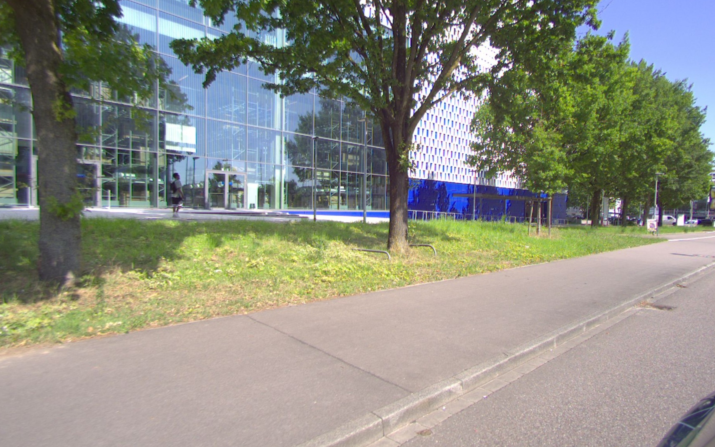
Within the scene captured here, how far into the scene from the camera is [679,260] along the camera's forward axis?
13620 mm

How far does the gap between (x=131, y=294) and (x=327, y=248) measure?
5542 millimetres

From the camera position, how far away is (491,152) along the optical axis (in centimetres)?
2921

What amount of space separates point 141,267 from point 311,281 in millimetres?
3268

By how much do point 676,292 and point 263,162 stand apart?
2297 cm

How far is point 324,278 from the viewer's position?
301 inches

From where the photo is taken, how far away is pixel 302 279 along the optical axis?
766 centimetres

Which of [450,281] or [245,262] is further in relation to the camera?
[245,262]

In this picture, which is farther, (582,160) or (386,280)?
(582,160)

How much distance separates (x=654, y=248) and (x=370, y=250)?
14300 mm

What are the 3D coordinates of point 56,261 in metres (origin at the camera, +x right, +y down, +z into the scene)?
(-4.37, 0.53, 6.00)

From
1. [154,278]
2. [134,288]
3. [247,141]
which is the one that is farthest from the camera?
[247,141]

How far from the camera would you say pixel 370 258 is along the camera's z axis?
411 inches

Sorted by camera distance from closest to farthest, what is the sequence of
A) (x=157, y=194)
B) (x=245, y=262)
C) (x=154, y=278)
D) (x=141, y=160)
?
(x=154, y=278)
(x=245, y=262)
(x=157, y=194)
(x=141, y=160)

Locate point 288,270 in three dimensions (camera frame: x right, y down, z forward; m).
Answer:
(-1.37, 0.91, 8.21)

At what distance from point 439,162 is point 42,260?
3737 cm

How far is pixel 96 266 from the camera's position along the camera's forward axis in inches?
296

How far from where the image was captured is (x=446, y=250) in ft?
43.1

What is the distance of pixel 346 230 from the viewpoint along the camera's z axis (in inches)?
566

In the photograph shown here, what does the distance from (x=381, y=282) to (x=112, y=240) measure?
20.6 ft

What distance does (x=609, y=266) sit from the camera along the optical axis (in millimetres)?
11414

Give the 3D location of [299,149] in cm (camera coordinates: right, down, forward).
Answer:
(-594, -722, 4179)

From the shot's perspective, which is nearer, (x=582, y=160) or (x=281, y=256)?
(x=281, y=256)
